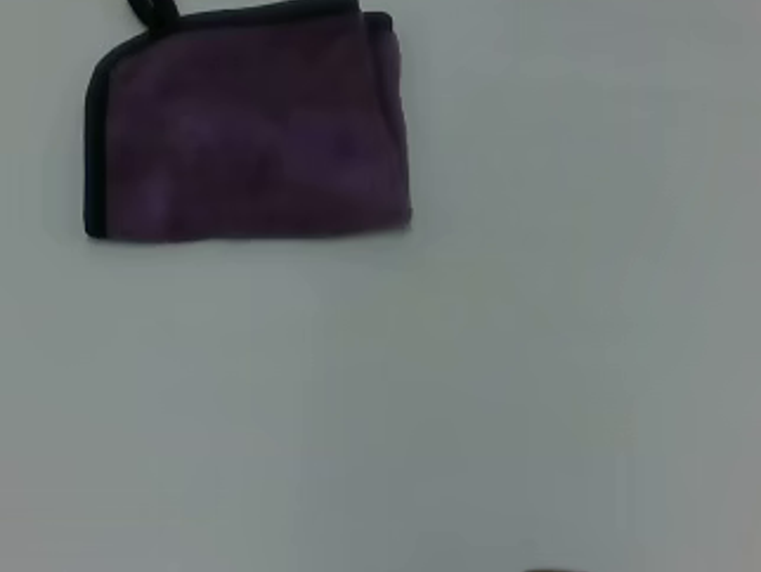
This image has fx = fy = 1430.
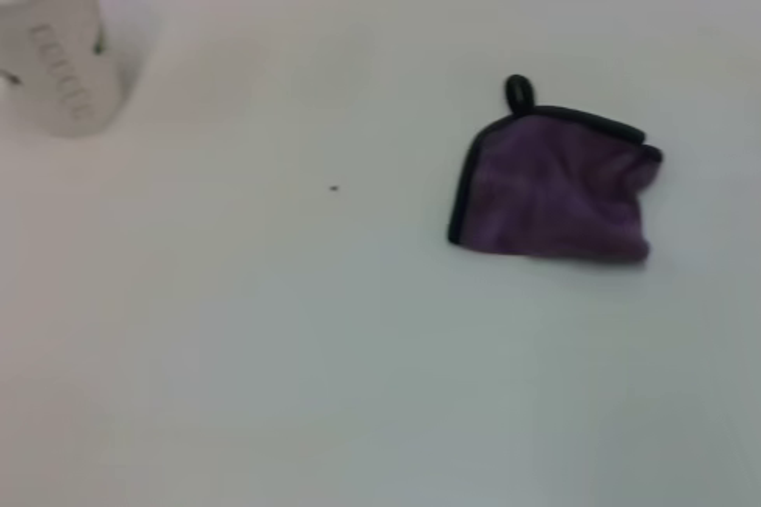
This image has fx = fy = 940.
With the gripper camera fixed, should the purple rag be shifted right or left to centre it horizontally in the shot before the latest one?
Right.
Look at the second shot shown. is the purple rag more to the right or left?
Right.
